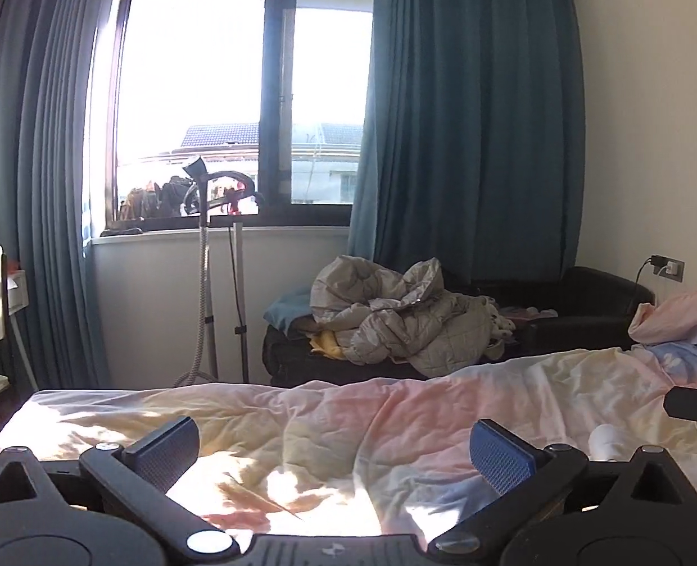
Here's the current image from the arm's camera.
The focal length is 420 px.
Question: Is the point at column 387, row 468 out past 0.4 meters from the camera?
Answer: Yep

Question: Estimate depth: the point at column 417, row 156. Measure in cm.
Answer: 175.7

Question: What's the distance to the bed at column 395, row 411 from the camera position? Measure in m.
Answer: 0.713

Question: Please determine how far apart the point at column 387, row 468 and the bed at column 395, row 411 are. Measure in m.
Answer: 0.144

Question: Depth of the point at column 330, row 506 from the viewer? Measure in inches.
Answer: 19.1

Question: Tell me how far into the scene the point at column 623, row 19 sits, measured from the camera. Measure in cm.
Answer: 141.2

